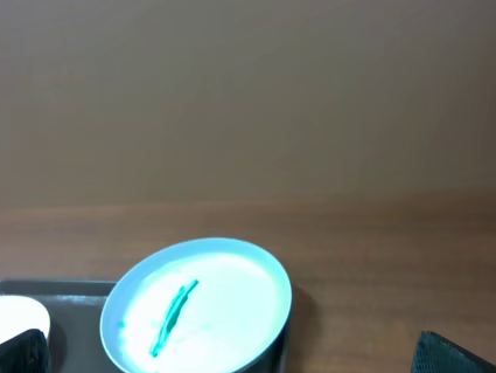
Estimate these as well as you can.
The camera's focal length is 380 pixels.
For the next grasp on the blue plate @ column 200, row 310, shift left or shift right?
left

How far must the end effector move forward until its tips are level with the blue plate @ column 200, row 310, in cm?
~22.7 cm

